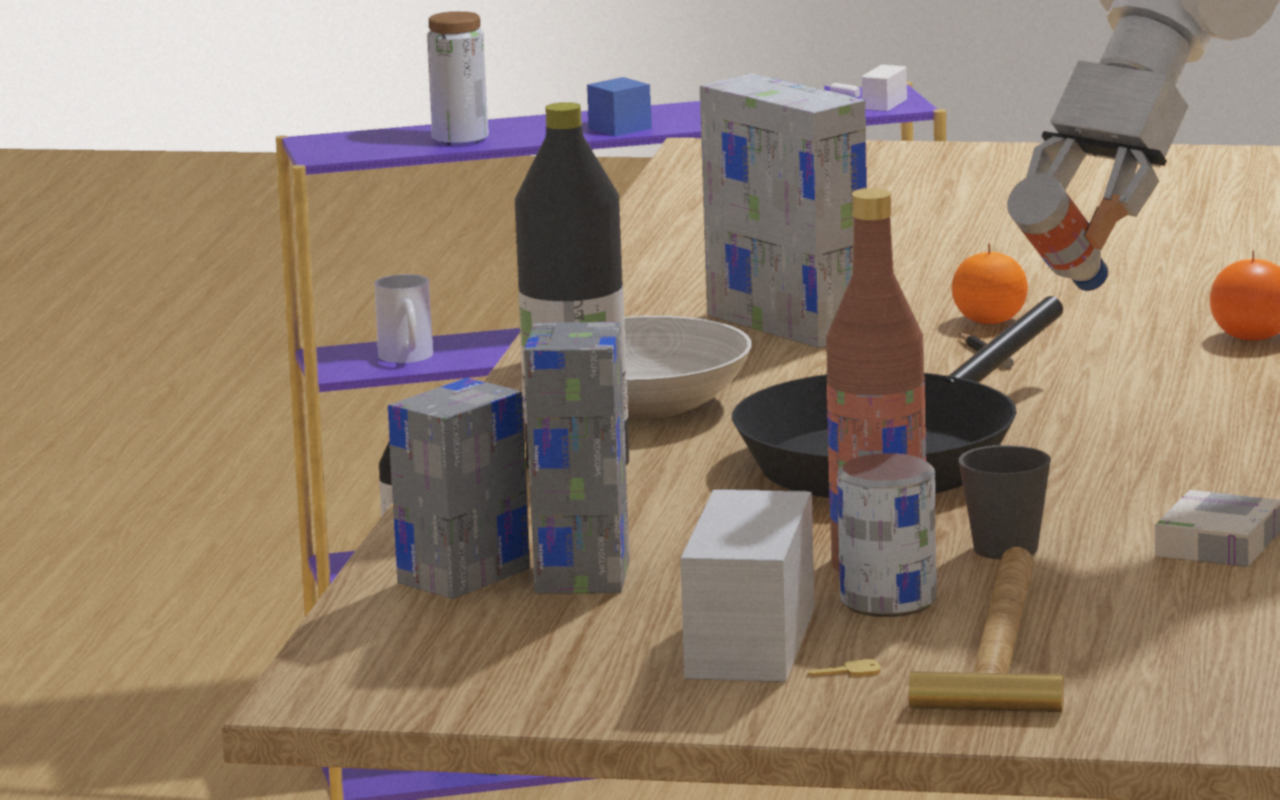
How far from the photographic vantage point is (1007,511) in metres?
3.477

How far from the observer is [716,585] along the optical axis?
3.244m

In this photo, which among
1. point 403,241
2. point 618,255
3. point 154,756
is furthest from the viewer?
point 403,241

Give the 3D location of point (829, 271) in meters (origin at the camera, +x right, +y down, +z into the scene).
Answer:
(0.173, -0.117, 4.048)

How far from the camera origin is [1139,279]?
166.87 inches

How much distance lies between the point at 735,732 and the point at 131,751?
254.6 cm

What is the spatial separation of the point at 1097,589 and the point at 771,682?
1.020ft

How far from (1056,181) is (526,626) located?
54.7 cm

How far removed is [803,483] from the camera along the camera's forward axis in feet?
11.997

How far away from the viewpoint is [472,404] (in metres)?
3.441

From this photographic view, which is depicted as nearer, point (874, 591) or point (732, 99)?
point (874, 591)

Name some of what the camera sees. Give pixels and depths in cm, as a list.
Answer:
- hammer (994, 658): 321.9 cm
- cup (1005, 497): 347.1 cm

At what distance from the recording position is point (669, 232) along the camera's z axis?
4.461 metres

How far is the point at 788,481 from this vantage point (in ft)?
12.039

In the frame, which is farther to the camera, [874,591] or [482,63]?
[482,63]

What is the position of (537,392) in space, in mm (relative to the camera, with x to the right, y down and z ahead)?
(-79, -6, 3409)

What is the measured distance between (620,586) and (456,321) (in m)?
3.957

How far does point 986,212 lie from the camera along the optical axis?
4.491m
